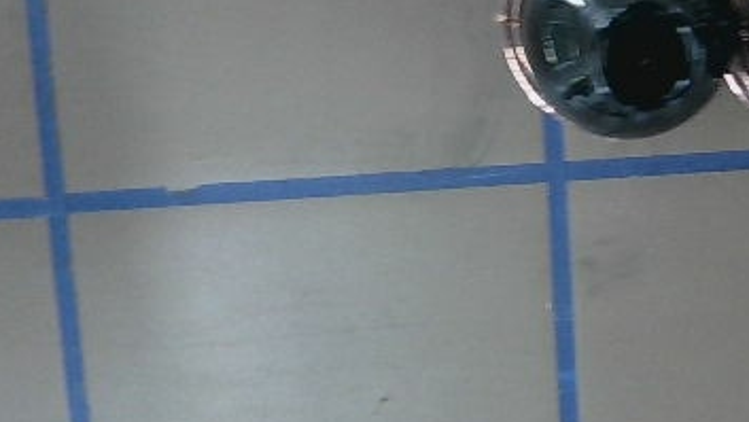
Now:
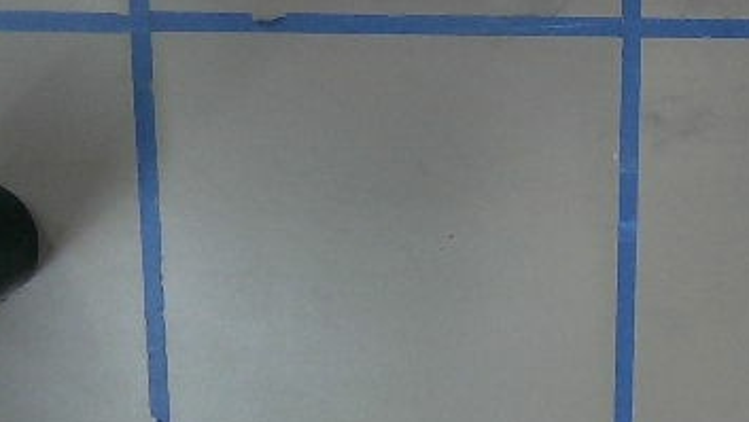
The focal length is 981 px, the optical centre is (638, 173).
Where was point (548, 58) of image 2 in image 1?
[472, 210]
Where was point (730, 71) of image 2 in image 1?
[663, 209]
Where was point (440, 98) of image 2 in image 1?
[364, 259]
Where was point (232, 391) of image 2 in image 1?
out of view
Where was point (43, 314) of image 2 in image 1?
out of view
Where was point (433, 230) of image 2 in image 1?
[367, 394]
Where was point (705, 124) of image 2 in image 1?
[641, 265]
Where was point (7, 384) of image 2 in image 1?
out of view
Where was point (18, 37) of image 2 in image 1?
out of view
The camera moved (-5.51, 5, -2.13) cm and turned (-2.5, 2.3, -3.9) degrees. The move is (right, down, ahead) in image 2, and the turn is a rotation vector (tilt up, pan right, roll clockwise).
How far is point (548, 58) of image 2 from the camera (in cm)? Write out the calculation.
In image 1: (472, 210)
Lens distortion: small
With the camera's turn undone = (472, 210) rotated by (2.5, -2.3, 3.9) degrees = (431, 155)
Parallax in x = 431 - 548 = -117 px
Pixels from centre = 431 - 638 = -207 px
Depth = (focal length * move right - pixels from centre * move ahead) / parallax = (981 * (-5.51) - (-207) * (-2.13)) / (-117) = (-5405.31 - 440.91) / (-117) = -5846.22 / (-117) = 50.0 cm
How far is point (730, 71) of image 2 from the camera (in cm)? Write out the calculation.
In image 1: (663, 209)
Lens distortion: small
With the camera's turn undone = (663, 209) rotated by (2.5, -2.3, 3.9) degrees = (623, 166)
Parallax in x = 623 - 730 = -107 px
Pixels from centre = 623 - 638 = -15 px
Depth = (focal length * move right - pixels from centre * move ahead) / parallax = (981 * (-5.51) - (-15) * (-2.13)) / (-107) = (-5405.31 - 31.95) / (-107) = -5437.26 / (-107) = 50.8 cm
